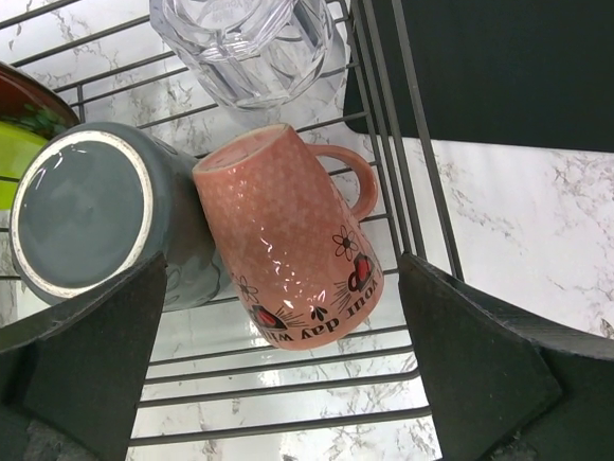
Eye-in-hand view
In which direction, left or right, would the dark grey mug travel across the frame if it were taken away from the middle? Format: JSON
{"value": "left"}

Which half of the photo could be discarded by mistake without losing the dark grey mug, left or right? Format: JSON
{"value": "right"}

